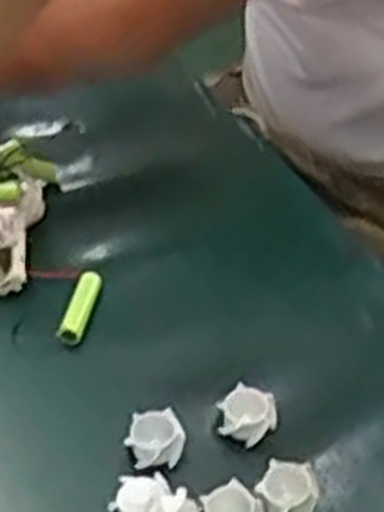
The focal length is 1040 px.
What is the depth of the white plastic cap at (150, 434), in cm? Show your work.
Endpoints: (167, 407), (167, 468)
Physical size ≈ 3.4 cm
Apparent size = 468 - 407 = 61 px
Depth = focal length × physical size / apparent size = 1040 × 3.4 / 61 = 58.0 cm
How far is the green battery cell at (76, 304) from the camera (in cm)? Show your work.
Endpoints: (94, 271), (66, 345)
Physical size ≈ 5.0 cm
Apparent size = √((94 - 66)² + (345 - 271)²) = 79 px
Depth = focal length × physical size / apparent size = 1040 × 5.0 / 79 = 65.8 cm
